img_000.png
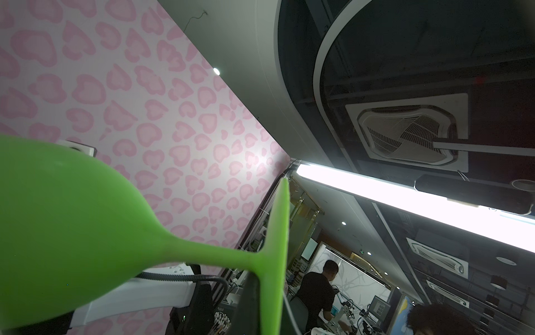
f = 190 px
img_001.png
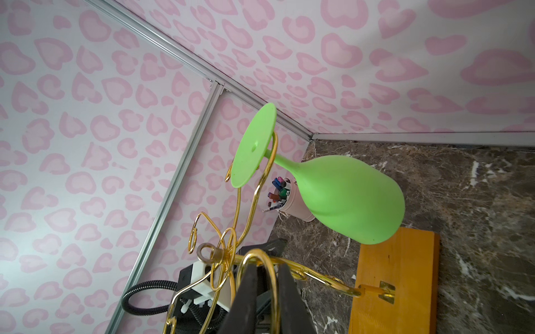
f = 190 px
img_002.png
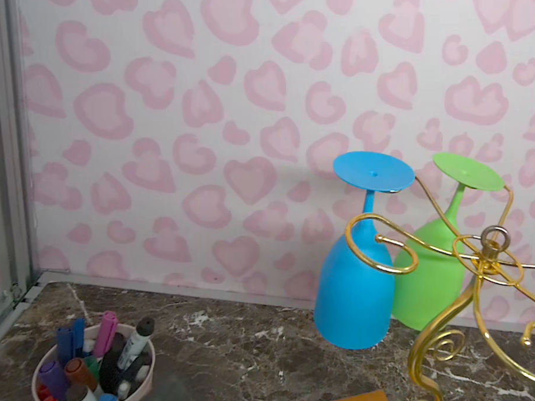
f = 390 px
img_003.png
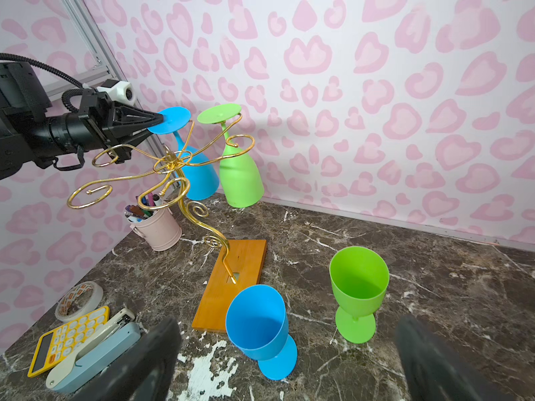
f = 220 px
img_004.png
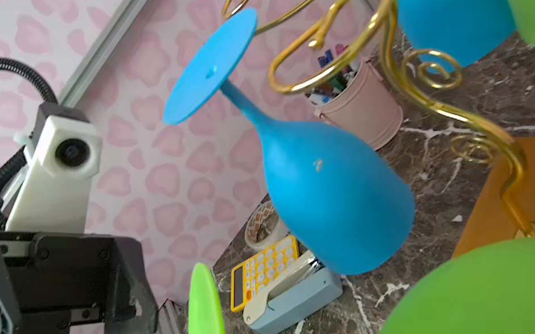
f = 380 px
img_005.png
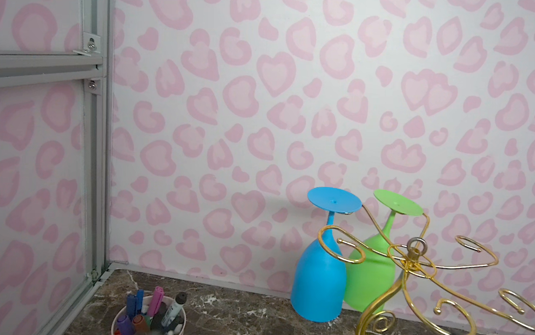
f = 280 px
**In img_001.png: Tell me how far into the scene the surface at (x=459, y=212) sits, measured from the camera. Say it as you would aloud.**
Twenty-nine centimetres

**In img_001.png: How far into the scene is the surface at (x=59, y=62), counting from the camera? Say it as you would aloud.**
Fifty centimetres

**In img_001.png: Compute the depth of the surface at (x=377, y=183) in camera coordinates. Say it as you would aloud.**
Eighteen centimetres

